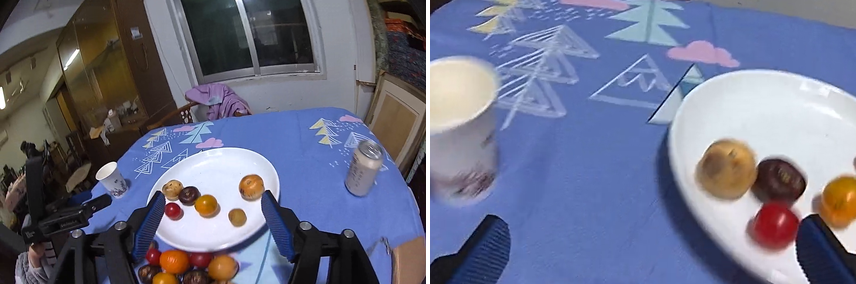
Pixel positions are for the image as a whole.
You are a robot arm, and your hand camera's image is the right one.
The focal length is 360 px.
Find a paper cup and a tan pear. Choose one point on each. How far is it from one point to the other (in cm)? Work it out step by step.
Paper cup: at (447, 132), depth ≈ 17.7 cm
Tan pear: at (725, 169), depth ≈ 24.1 cm
Difference across the image ≈ 16.7 cm
Depth difference = 24.1 - 17.7 = 6.4 cm
Distance = sqrt(difference across the image^2 + depth difference^2) = sqrt(16.7^2 + 6.4^2) = 17.9 cm
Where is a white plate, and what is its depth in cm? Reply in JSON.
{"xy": [803, 97], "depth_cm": 35.6}
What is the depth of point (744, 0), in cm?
135.3
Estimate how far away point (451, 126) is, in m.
0.177
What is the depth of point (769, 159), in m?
0.265
